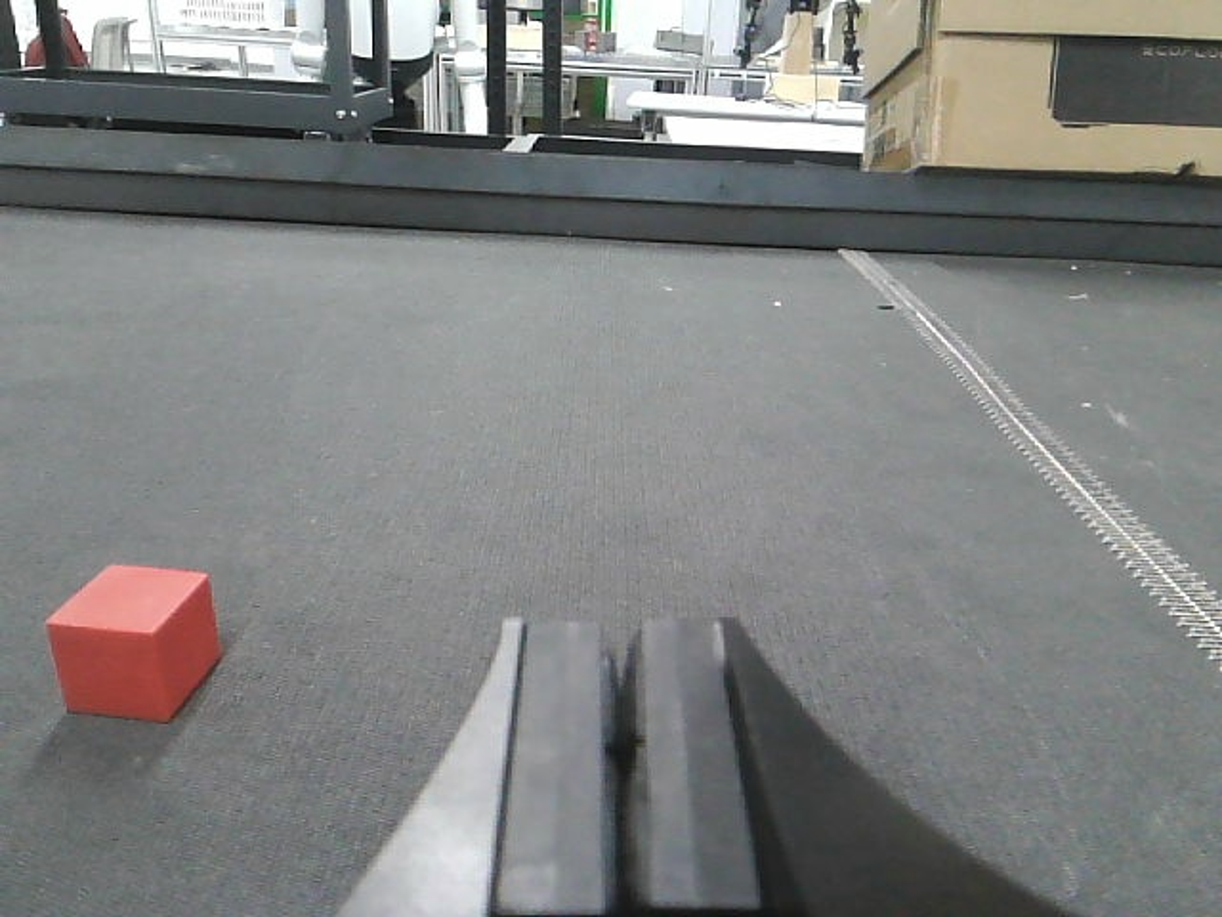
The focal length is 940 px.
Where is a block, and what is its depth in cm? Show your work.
Position in the image: (132, 644)
Edges: (134, 566), (134, 719)
Apparent span = 719 - 566 = 153 px
Actual span ≈ 5.1 cm
Distance = focal length * actual span / apparent span = 940 * 5.1 / 153 = 31.3 cm
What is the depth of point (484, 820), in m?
0.078
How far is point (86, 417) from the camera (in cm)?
52.6
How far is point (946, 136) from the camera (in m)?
0.913
